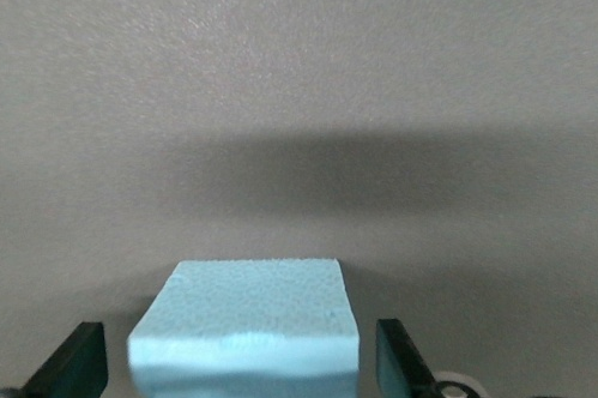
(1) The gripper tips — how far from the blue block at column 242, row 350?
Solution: 0.053m.
